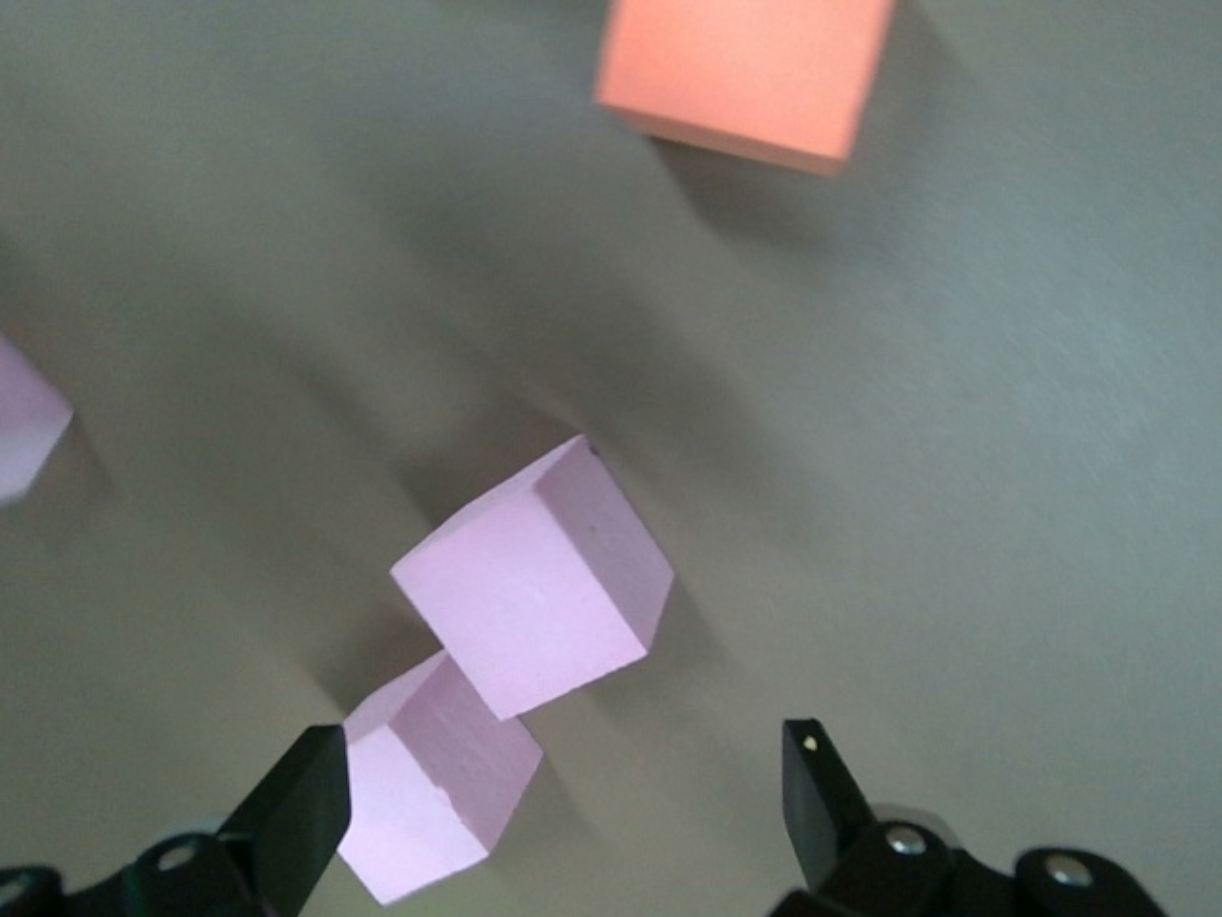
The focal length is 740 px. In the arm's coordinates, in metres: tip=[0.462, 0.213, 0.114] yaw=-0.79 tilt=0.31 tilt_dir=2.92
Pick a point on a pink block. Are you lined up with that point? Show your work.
Pink block: at (440, 768)
Where the gripper would land: (639, 587)
Gap right in the picture ≈ -0.071 m
Gap up in the picture ≈ -0.076 m
Picture right, in the arm's axes = (cos(yaw), sin(yaw)) = (cos(-0.79), sin(-0.79)) = (0.704, -0.710)
Picture up, in the arm's axes = (-sin(yaw), cos(yaw)) = (0.710, 0.704)
Move = gap right · picture right + gap up · picture up = -0.071 · (0.704, -0.710) + (-0.076) · (0.710, 0.704) = (-0.104, -0.003) m
Target = tip + move = (0.462, 0.213) + (-0.104, -0.003) = (0.358, 0.210) m
Distance to move = √((-0.104)² + (-0.003)²) = 0.104 m
Lined up (within 0.02 m)? 0.104 ≥ 0.02, so no
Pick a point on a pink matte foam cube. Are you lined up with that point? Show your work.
Pink matte foam cube: at (541, 583)
Where the gripper would land: (639, 587)
Gap right in the picture ≈ -0.026 m
Gap up in the picture ≈ 0.005 m
Picture right, in the arm's axes = (cos(yaw), sin(yaw)) = (cos(-0.79), sin(-0.79)) = (0.704, -0.710)
Picture up, in the arm's axes = (-sin(yaw), cos(yaw)) = (0.710, 0.704)
Move = gap right · picture right + gap up · picture up = -0.026 · (0.704, -0.710) + 0.005 · (0.710, 0.704) = (-0.015, 0.022) m
Target = tip + move = (0.462, 0.213) + (-0.015, 0.022) = (0.447, 0.235) m
Distance to move = √((-0.015)² + 0.022²) = 0.027 m
Lined up (within 0.02 m)? 0.027 ≥ 0.02, so no
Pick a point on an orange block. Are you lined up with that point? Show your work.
Orange block: at (766, 81)
Where the gripper would land: (639, 587)
Gap right in the picture ≈ 0.035 m
Gap up in the picture ≈ 0.140 m
Picture right, in the arm's axes = (cos(yaw), sin(yaw)) = (cos(-0.79), sin(-0.79)) = (0.704, -0.710)
Picture up, in the arm's axes = (-sin(yaw), cos(yaw)) = (0.710, 0.704)
Move = gap right · picture right + gap up · picture up = 0.035 · (0.704, -0.710) + 0.140 · (0.710, 0.704) = (0.124, 0.074) m
Target = tip + move = (0.462, 0.213) + (0.124, 0.074) = (0.586, 0.287) m
Distance to move = √(0.124² + 0.074²) = 0.144 m
Lined up (within 0.02 m)? 0.144 ≥ 0.02, so no
